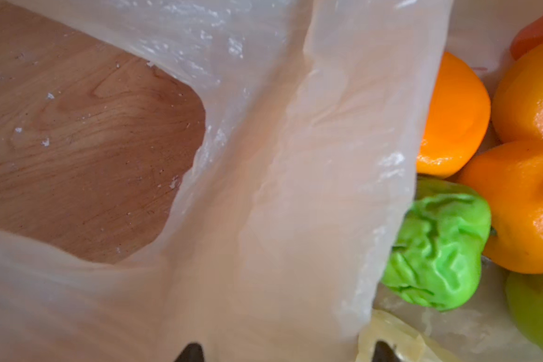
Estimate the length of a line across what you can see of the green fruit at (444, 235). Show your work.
Real size ~ 6.3 cm
Endpoints: (422, 305), (461, 185)
Apparent size = sqrt((461 - 422)**2 + (305 - 185)**2) = 126 px
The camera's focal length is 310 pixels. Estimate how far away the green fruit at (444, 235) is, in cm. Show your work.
Distance = focal length * real size / apparent size = 310 * 6.3 / 126 = 15.5 cm
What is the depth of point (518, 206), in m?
0.17
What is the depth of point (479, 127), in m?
0.18
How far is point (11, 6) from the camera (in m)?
0.20
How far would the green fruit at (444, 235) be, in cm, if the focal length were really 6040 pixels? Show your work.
Distance = focal length * real size / apparent size = 6040 * 6.3 / 126 = 302.0 cm
